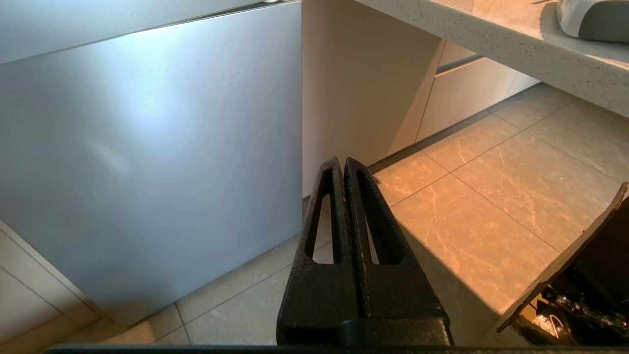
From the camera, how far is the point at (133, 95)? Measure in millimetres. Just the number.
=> 535
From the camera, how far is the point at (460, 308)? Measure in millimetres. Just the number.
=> 948
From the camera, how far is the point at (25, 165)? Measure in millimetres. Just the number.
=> 509
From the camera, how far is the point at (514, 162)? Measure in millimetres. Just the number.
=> 1365
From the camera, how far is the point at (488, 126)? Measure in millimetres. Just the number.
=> 1537
